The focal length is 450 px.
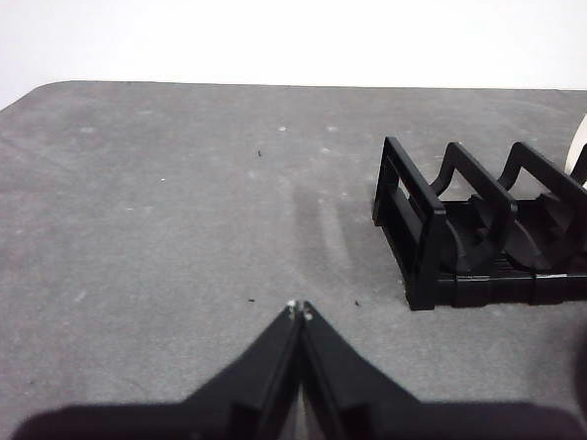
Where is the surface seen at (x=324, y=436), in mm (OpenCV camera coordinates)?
(6, 43, 88)

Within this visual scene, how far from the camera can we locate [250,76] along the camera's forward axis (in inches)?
29.09

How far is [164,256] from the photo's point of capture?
343 mm

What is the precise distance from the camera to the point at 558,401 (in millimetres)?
245

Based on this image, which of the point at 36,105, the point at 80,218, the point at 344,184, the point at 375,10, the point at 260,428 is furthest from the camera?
the point at 375,10

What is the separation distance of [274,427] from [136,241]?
29.7cm

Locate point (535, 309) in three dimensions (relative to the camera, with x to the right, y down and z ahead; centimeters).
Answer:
(16.6, 6.2, 30.7)

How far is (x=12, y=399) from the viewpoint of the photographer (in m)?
0.235

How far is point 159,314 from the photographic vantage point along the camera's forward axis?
11.42 inches

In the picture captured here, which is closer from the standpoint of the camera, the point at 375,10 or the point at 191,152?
the point at 191,152

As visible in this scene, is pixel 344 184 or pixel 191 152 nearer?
pixel 344 184

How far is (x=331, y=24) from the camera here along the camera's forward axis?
0.701m

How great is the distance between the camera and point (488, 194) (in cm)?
30.4

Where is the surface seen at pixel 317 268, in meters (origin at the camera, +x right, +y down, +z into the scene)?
(0.018, 0.037, 0.338)

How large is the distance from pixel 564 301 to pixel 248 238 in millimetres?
236

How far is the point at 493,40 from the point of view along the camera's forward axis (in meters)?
0.721

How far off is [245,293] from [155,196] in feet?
0.527

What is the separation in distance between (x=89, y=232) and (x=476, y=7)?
0.647m

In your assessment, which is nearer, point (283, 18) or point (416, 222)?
point (416, 222)

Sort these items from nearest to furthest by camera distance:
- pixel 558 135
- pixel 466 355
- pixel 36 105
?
pixel 466 355
pixel 558 135
pixel 36 105

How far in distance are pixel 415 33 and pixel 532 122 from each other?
229 mm

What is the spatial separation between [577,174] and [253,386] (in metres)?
0.395

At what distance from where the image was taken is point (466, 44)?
28.50 inches
